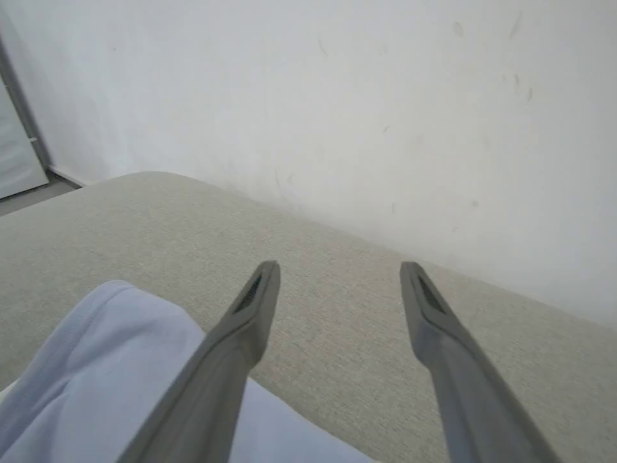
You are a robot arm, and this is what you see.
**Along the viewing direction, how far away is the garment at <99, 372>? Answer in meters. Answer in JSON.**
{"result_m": 0.234}

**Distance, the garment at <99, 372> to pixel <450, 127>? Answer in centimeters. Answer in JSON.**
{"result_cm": 45.5}

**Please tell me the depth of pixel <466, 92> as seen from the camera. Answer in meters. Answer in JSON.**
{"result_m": 0.382}

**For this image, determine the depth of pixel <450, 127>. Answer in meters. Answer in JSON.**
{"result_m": 0.415}

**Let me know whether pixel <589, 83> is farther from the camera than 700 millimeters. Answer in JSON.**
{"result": false}

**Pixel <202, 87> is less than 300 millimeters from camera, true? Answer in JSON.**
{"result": false}

